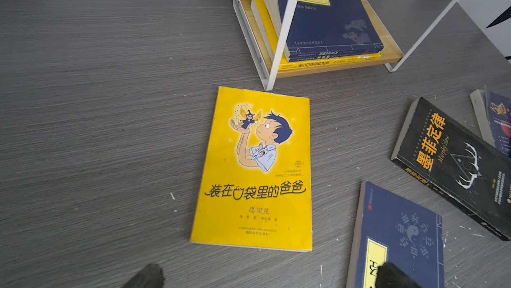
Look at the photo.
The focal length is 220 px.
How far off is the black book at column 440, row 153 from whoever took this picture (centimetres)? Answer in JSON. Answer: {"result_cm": 38.6}
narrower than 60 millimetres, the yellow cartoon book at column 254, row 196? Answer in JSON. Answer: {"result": false}
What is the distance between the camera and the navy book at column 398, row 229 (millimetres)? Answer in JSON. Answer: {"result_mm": 318}
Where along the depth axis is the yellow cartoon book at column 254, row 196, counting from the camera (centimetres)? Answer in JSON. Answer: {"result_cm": 29.0}
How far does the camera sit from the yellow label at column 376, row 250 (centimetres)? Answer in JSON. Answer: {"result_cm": 29.7}
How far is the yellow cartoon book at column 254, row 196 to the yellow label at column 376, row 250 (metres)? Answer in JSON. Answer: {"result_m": 0.176}
